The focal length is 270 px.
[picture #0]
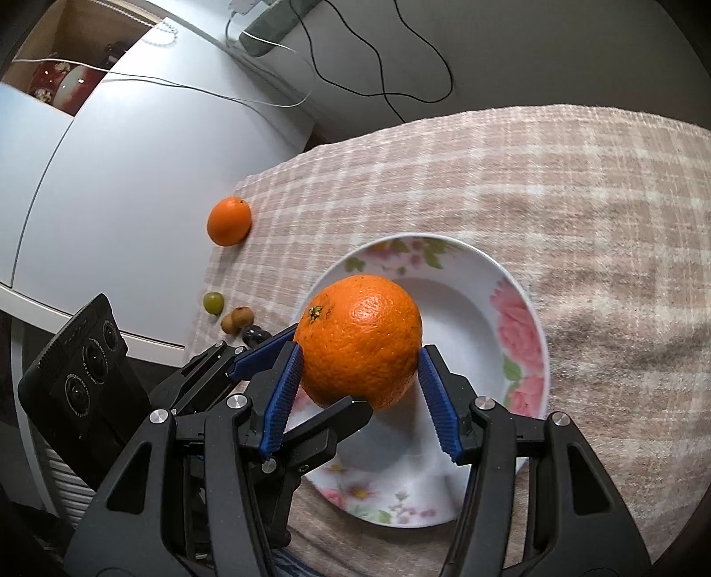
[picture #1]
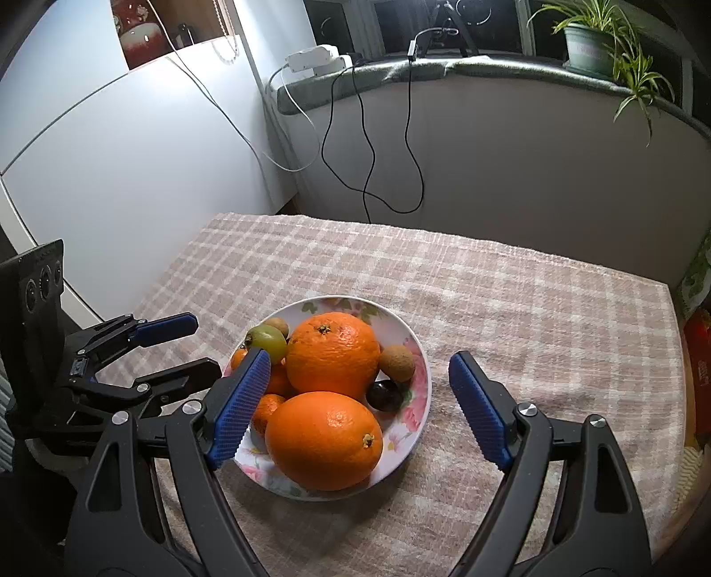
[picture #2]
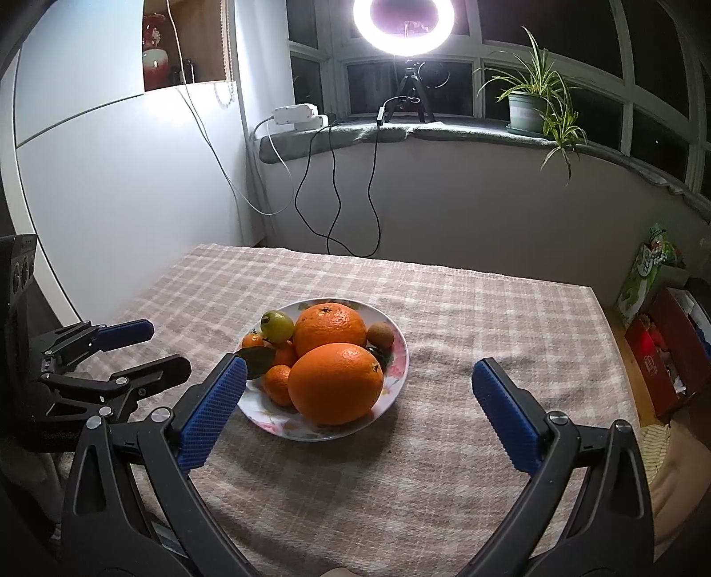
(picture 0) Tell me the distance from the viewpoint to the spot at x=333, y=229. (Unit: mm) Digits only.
262
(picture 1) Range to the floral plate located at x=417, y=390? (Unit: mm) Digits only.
181
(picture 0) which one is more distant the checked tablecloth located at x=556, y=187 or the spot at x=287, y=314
spot at x=287, y=314
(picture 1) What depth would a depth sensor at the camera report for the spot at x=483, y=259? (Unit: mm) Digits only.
288
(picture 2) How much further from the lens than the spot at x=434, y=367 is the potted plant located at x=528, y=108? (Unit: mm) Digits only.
192
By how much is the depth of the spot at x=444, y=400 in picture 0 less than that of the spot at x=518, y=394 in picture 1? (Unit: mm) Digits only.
99
